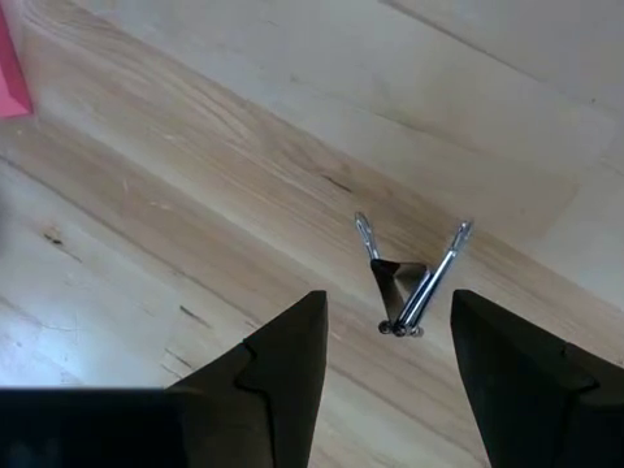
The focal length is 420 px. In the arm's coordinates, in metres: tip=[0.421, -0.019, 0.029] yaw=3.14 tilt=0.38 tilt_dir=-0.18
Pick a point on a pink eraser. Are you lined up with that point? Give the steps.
Pink eraser: pixel (8, 96)
Where the gripper would land: (413, 281)
Error right in the image ≈ -0.162 m
Error up in the image ≈ 0.058 m
Image right, in the arm's axes = (cos(yaw), sin(yaw)) = (cos(3.14), sin(3.14)) = (-1.000, 0.002)
Image up, in the arm's axes = (-sin(yaw), cos(yaw)) = (-0.002, -1.000)
Move = error right × image right + error up × image up = -0.162 × (-1.000, 0.002) + 0.058 × (-0.002, -1.000) = (0.162, -0.058) m
Goal = tip + move = (0.421, -0.019) + (0.162, -0.058) = (0.583, -0.077) m
Length of the move = √(0.162² + (-0.058)²) = 0.172 m
Lined up (within 0.02 m)? 0.172 ≥ 0.02, so no
